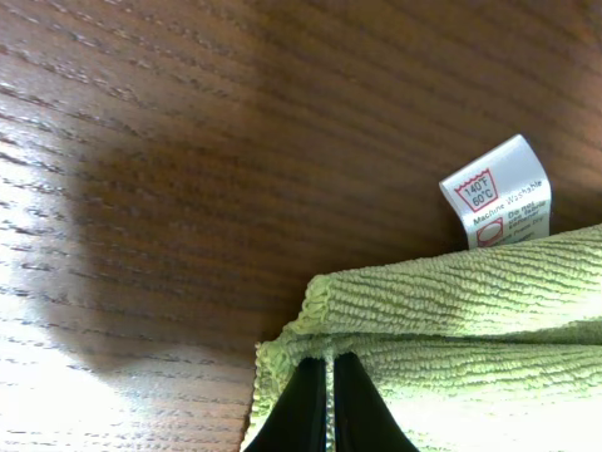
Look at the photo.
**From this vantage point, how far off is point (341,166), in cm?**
7.9 centimeters

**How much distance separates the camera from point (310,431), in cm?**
6.2 centimeters

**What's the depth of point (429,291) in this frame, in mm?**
83 millimeters

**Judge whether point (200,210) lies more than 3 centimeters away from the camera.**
yes

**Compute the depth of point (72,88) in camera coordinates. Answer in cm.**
6.2 centimeters

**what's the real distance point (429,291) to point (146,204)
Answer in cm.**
5.7 centimeters

